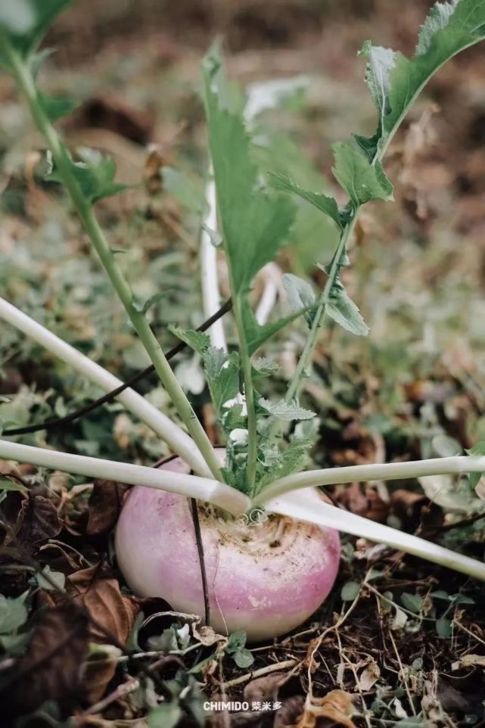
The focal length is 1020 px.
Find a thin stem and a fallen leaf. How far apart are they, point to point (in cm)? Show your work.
Thin stem: pixel (247, 397), depth ≈ 41.6 cm
Fallen leaf: pixel (104, 604), depth ≈ 42.1 cm
Difference in the image plane ≈ 10.4 cm
Depth difference = 42.1 - 41.6 = 0.5 cm
Total distance = sqrt(difference in the image plane^2 + depth difference^2) = sqrt(10.4^2 + 0.5^2) = 10.4 cm
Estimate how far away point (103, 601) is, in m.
0.42
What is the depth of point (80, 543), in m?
0.47
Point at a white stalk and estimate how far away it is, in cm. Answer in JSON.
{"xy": [211, 269], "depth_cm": 55.3}
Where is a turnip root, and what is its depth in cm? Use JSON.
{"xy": [234, 563], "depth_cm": 43.2}
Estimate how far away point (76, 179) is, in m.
0.38
